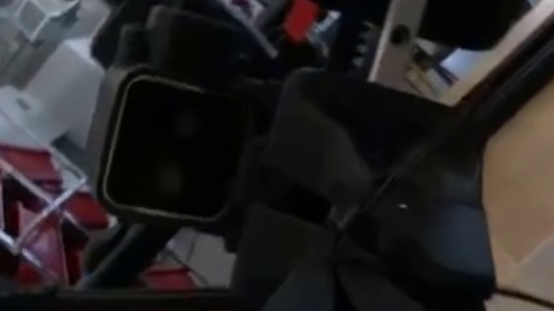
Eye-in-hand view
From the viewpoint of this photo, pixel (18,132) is 269 centimeters away.
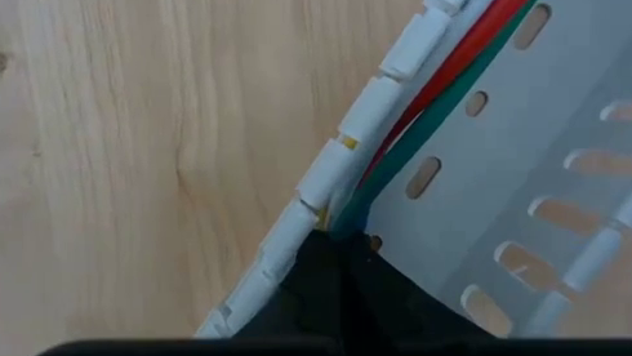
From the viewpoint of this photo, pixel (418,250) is 12 centimeters away.
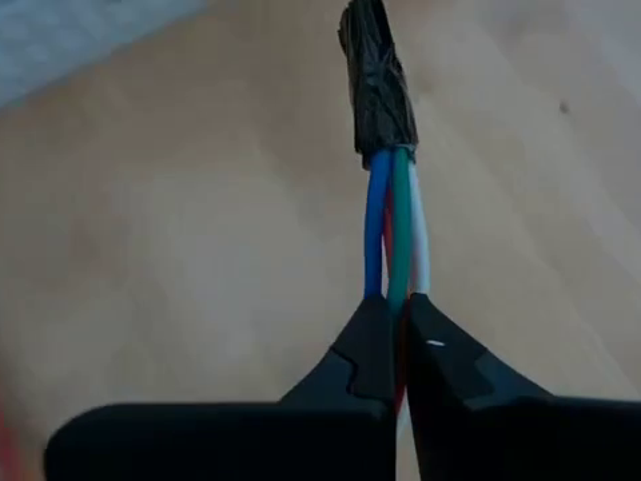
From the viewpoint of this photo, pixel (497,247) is 20 centimeters away.
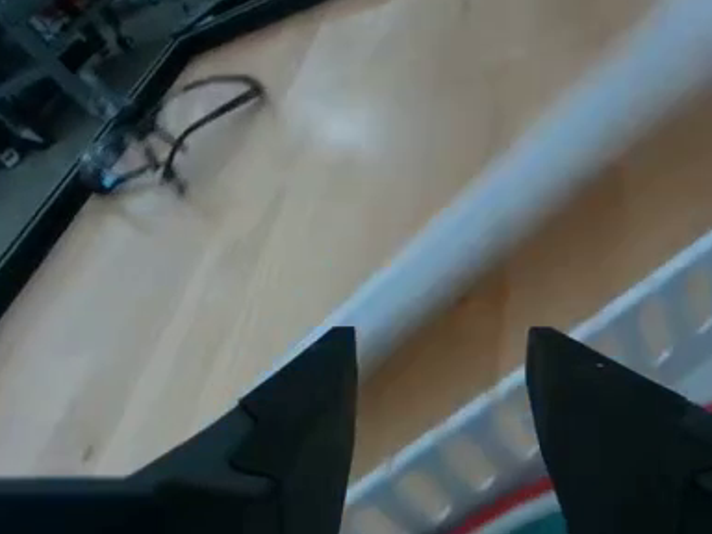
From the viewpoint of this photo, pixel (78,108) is 369 centimeters away.
